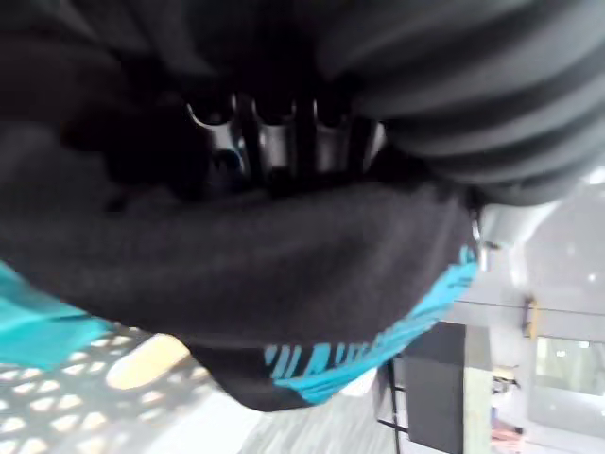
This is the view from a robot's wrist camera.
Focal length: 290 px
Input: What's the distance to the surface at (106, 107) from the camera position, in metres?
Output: Approx. 0.068 meters
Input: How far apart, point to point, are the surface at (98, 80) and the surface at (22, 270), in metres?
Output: Approx. 0.045 meters
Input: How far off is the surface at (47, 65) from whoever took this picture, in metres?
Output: Approx. 0.062 meters
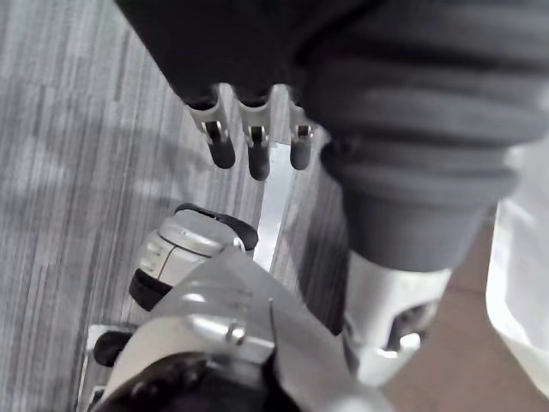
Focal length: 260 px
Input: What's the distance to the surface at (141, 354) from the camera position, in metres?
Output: Approx. 0.092 meters
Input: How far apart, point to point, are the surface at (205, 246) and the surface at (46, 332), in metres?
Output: Approx. 0.538 meters
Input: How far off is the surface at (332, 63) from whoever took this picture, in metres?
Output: Approx. 0.051 meters
